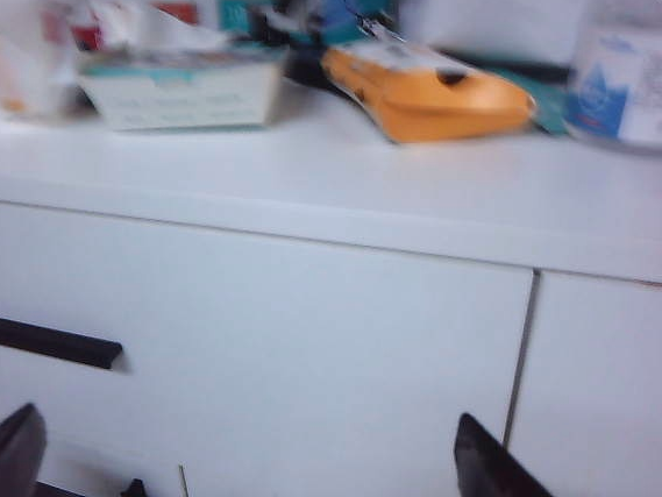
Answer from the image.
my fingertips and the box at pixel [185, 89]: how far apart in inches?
About 10.7 in.
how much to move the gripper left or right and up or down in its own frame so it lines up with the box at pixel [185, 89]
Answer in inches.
Left by 2.6 in / down by 1.0 in.
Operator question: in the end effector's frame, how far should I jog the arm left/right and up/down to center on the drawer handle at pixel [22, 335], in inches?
Left by 6.5 in / down by 6.1 in.
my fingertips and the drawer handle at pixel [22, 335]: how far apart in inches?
About 11.4 in.
